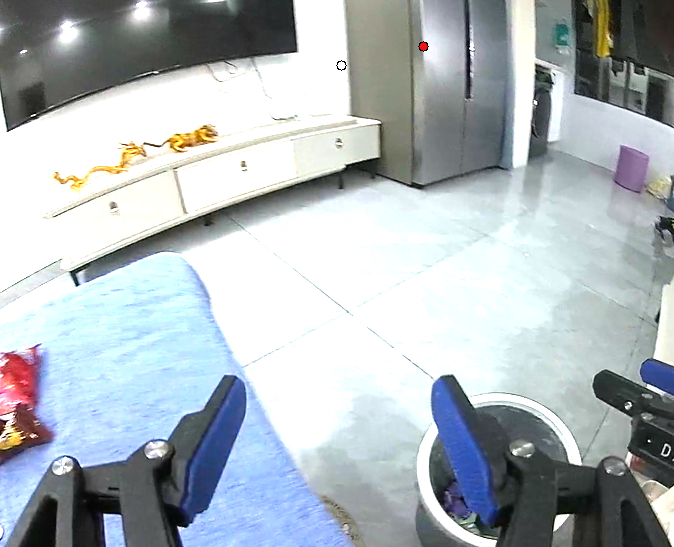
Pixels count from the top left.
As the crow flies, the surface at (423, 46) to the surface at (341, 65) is 2.1 ft.
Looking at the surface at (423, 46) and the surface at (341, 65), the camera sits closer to the surface at (423, 46).
